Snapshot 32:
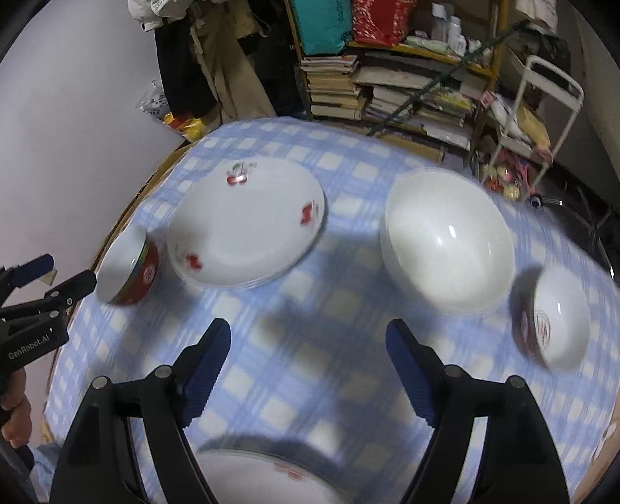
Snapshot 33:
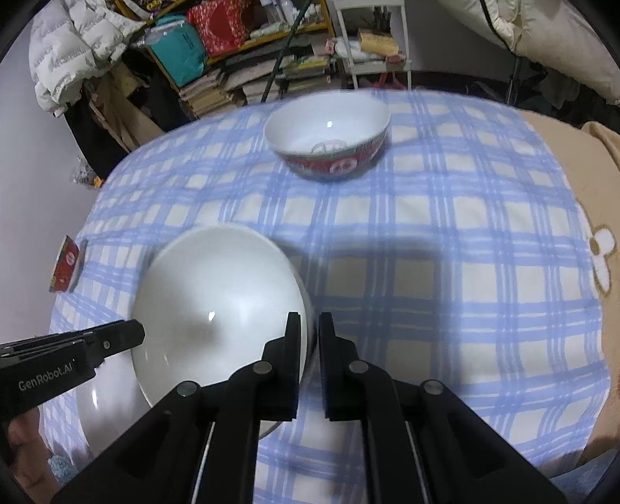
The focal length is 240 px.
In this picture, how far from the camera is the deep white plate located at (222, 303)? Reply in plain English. Its depth is about 6.7 in.
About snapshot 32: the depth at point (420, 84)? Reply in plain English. About 24.5 in.
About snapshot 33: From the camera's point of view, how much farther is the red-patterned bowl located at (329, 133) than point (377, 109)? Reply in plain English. 1.9 in, approximately.
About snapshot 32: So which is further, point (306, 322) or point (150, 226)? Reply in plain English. Point (150, 226) lies farther out.
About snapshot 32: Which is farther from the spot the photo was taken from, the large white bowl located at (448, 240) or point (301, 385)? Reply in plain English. That would be the large white bowl located at (448, 240).
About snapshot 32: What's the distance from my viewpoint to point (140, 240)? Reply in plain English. The camera is 10.0 in from point (140, 240).
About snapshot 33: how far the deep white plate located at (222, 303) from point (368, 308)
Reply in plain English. Around 4.1 in.
